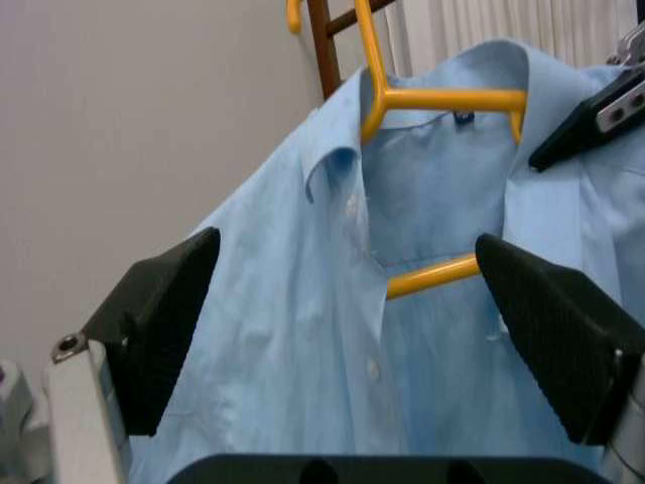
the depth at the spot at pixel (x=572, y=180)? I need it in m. around 0.195m
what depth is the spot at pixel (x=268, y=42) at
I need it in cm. around 76.2cm
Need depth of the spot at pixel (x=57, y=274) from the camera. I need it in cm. around 48.6cm
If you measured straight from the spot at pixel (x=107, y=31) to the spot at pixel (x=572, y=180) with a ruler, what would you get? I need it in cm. around 65.7cm
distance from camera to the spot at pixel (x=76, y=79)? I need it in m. around 0.509m
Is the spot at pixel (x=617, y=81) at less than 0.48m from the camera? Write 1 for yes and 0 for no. 1
